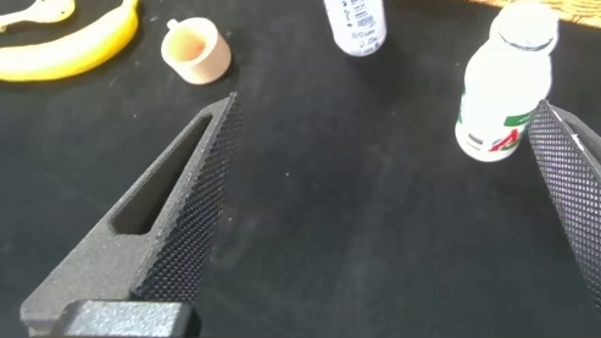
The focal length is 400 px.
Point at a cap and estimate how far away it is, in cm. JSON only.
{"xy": [526, 21], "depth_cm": 20.4}
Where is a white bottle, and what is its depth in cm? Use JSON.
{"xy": [510, 66], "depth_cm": 21.4}
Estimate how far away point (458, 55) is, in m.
0.365
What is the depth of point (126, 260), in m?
0.074
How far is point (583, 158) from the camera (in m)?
0.099
